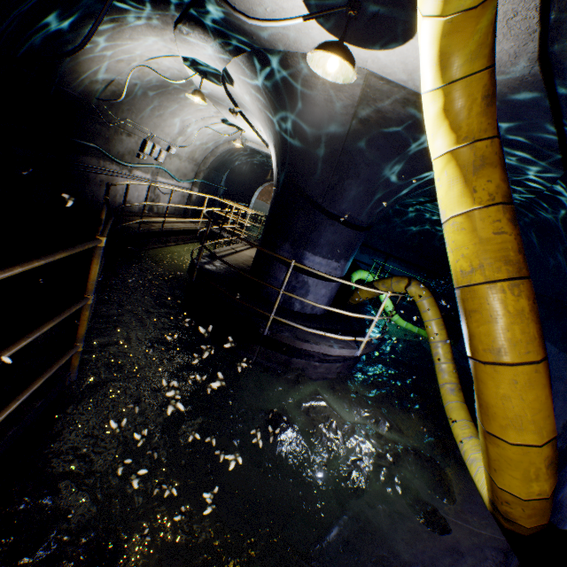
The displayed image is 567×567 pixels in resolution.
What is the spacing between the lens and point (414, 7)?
88.4 inches

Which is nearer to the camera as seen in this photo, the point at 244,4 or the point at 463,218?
the point at 463,218

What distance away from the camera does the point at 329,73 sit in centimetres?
276

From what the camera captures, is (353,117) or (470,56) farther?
(353,117)

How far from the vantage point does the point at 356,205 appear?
17.9 feet

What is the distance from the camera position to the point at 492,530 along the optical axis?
11.0 feet

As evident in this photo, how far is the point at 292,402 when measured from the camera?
4547 mm

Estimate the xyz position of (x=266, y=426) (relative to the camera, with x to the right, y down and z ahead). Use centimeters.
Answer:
(-23, 192, 380)

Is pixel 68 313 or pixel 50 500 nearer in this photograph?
pixel 68 313

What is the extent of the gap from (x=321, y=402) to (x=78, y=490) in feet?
10.4

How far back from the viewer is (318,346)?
16.0 feet

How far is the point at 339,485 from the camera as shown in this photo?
3584 mm

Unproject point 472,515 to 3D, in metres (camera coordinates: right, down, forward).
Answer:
(2.40, 2.94, 3.59)

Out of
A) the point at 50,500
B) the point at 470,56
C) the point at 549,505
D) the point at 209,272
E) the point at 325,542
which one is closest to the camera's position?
the point at 470,56

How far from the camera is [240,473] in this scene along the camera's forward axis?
129 inches

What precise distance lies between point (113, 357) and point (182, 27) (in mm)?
4916

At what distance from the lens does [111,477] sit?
2734 mm

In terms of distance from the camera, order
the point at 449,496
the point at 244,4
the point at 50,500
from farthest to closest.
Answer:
the point at 449,496 → the point at 244,4 → the point at 50,500

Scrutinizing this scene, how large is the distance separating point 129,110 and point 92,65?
2160mm

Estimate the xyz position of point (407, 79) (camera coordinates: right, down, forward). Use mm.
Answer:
(1406, -2306, 3201)

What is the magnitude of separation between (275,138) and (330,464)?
5608 mm

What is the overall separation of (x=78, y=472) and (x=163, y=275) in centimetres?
578

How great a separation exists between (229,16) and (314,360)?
5.07m
